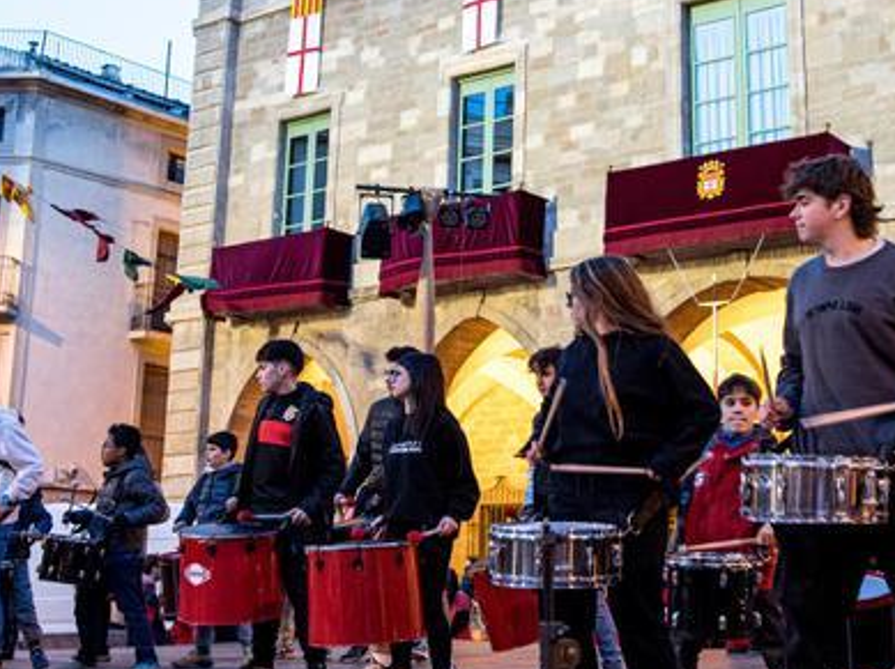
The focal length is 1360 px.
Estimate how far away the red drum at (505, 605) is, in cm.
533.2
